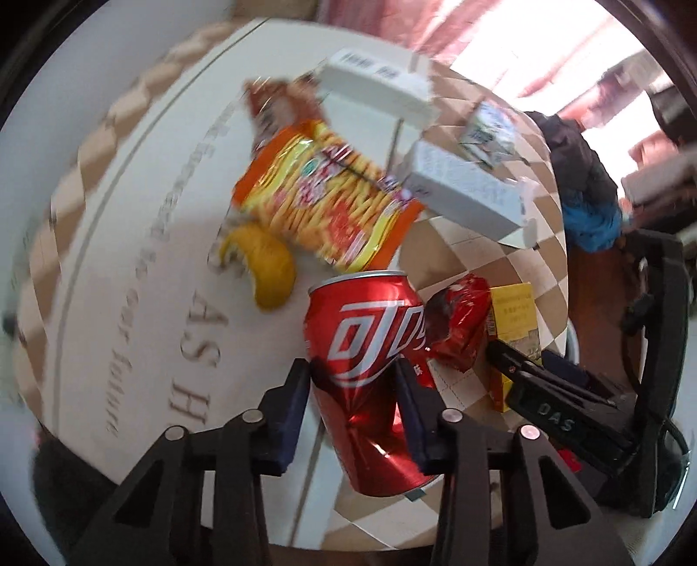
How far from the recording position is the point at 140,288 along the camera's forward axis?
0.137 meters

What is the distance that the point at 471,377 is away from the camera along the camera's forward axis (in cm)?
17.8

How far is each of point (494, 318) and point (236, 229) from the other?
7.33 inches

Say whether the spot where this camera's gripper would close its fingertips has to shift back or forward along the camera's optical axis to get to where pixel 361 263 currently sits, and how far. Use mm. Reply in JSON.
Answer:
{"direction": "forward", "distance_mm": 31}

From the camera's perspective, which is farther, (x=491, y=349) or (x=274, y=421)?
(x=491, y=349)

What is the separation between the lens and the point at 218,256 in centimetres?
15.3

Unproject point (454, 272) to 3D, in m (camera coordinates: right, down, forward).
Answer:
(0.076, -0.018, 0.187)

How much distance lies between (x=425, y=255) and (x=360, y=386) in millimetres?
114

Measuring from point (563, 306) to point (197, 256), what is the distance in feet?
1.083

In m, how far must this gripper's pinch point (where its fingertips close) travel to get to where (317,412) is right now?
0.046

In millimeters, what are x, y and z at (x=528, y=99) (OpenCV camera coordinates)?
(661, -730, 625)

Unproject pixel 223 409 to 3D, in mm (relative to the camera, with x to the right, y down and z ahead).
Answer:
(-77, 68, 139)

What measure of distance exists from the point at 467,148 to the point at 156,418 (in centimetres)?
33.4

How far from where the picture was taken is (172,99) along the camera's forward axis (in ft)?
0.525

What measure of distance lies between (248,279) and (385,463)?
0.412 feet

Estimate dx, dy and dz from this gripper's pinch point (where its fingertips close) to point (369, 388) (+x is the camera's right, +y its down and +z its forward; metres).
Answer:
(0.008, 0.003, -0.025)

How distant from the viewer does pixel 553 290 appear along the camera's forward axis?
8.42 inches

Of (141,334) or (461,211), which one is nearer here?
(141,334)

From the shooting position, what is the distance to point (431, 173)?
0.159 m

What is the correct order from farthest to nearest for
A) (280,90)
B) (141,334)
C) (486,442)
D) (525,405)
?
(280,90) > (141,334) > (525,405) > (486,442)

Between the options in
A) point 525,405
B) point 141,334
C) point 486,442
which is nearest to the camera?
point 486,442

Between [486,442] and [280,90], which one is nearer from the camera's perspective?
[486,442]

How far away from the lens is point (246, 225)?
149 mm

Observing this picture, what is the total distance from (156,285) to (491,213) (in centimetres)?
23.9

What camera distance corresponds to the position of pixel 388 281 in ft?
0.361

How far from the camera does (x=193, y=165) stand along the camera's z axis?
157 mm

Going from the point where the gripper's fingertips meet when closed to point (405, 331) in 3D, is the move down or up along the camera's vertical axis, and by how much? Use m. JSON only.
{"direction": "up", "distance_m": 0.020}
